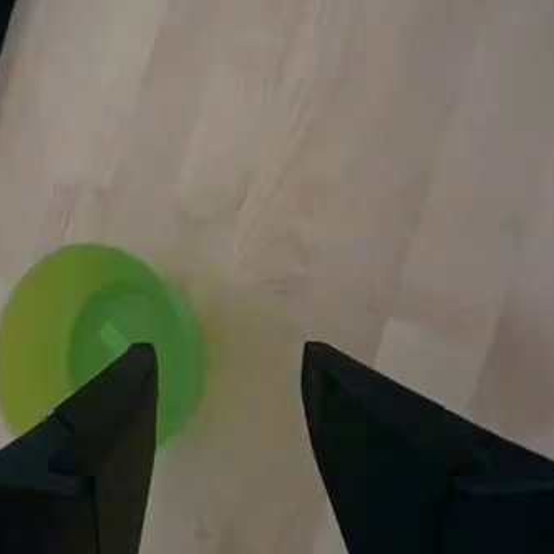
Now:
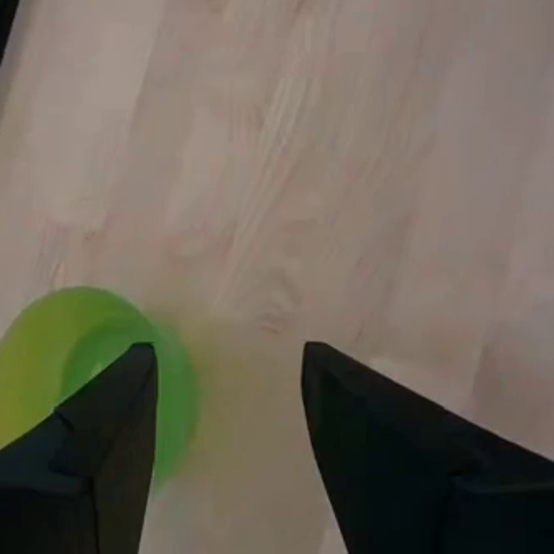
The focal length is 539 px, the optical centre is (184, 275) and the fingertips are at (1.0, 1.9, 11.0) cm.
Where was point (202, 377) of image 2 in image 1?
[210, 339]
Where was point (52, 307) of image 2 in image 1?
[61, 264]
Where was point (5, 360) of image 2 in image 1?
[13, 318]
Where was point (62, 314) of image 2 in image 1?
[71, 271]
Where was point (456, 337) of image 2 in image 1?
[468, 304]
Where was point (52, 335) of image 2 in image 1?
[60, 293]
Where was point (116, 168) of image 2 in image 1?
[127, 126]
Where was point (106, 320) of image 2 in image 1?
[116, 278]
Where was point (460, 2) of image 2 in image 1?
out of view
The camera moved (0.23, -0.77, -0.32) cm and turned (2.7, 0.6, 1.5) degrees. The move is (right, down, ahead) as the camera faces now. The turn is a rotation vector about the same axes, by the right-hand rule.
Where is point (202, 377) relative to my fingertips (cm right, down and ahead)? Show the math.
Match in image 1: (210, 339)
Lens distortion: small
Corrected for the turn = (210, 339) rotated by (-2.7, -0.6, -1.5) degrees = (207, 364)
Disparity in y = 364 - 377 = -13 px
Pixels from centre = 364 - 275 = 89 px
Depth = (focal length * move down - pixels from centre * move ahead) / disparity = (539 * (-0.77) - 89 * (-0.32)) / (-13) = (-415.03 - (-28.48)) / (-13) = -386.55 / (-13) = 29.7 cm
Right of the camera = (x - centre x) * depth / focal length = (202 - 184) * 29.7 / 539 = 1.0 cm
Down from the camera = (y - centre y) * depth / focal length = (377 - 275) * 29.7 / 539 = 5.6 cm
From the fingertips = (right, down, depth) - fingertips = (1.0, 5.6, 29.7) - (1.0, 1.9, 11.0) = (0.0, 3.7, 18.7) cm
Between the fingers? no
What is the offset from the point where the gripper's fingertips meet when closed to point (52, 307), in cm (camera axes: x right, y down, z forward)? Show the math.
Match in image 1: (61, 264)
Lens distortion: small
Corrected for the turn = (61, 264) rotated by (-2.7, -0.6, -1.5) degrees = (55, 293)
Disparity in y = 293 - 307 = -14 px
Pixels from centre = 293 - 275 = 18 px
Depth = (focal length * move down - pixels from centre * move ahead) / disparity = (539 * (-0.77) - 18 * (-0.32)) / (-14) = (-415.03 - (-5.76)) / (-14) = -409.27 / (-14) = 29.2 cm
Right of the camera = (x - centre x) * depth / focal length = (52 - 184) * 29.2 / 539 = -7.2 cm
Down from the camera = (y - centre y) * depth / focal length = (307 - 275) * 29.2 / 539 = 1.7 cm
From the fingertips = (right, down, depth) - fingertips = (-7.2, 1.7, 29.2) - (1.0, 1.9, 11.0) = (-8.2, -0.2, 18.2) cm
Between the fingers? no
